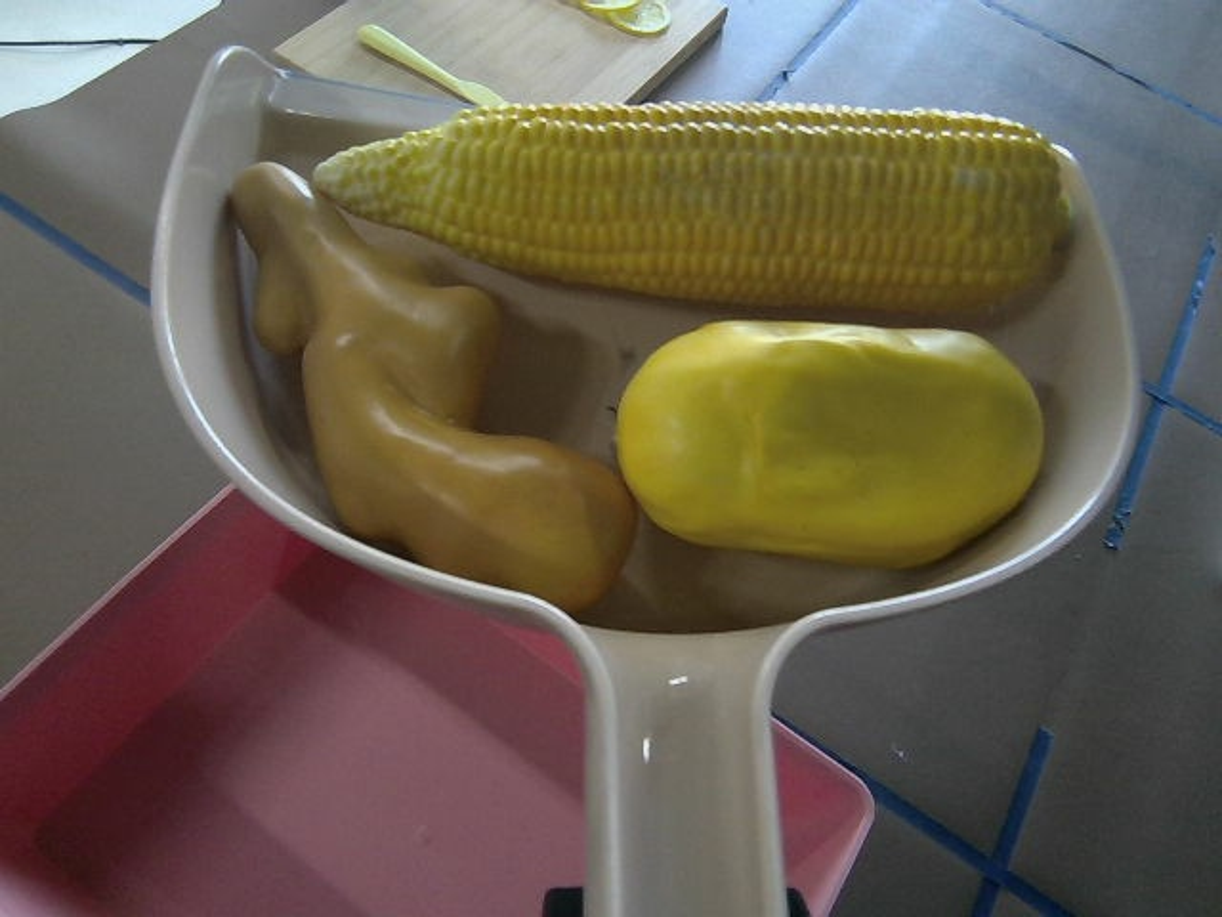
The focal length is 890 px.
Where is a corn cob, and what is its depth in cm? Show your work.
Pixel: (715, 201)
Endpoints: (319, 189), (1067, 214)
Size in the image = sqrt((1067 - 319)^2 + (214 - 189)^2) = 748 px
Real size ≈ 17.9 cm
Distance = focal length * real size / size in the image = 890 * 17.9 / 748 = 21.3 cm
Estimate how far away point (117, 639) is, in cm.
39.4
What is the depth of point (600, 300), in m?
0.228
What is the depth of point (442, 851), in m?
0.434
